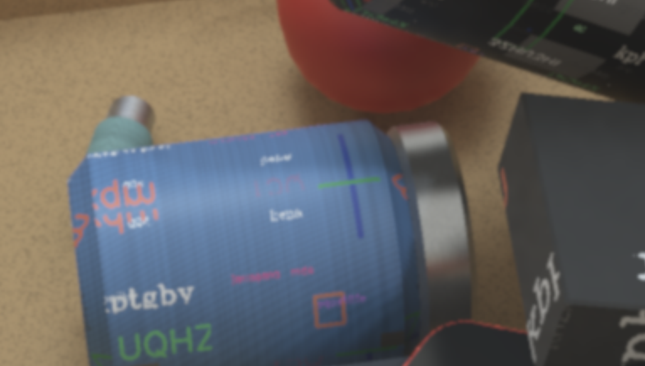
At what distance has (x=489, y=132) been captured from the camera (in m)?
0.671

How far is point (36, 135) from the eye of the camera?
67.5 centimetres

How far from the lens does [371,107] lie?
0.657 meters

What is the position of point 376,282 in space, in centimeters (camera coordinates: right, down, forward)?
(1.3, 2.5, 55.7)

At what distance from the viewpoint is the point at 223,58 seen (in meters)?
0.700

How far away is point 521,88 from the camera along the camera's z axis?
68.6 cm

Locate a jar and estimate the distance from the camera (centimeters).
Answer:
[268,255], 55.3 centimeters

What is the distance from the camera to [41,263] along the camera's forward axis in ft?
2.079

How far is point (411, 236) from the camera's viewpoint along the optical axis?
22.09 inches

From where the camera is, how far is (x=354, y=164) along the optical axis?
0.563m

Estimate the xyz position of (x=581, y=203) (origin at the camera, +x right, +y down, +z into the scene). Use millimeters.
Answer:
(60, 5, 514)
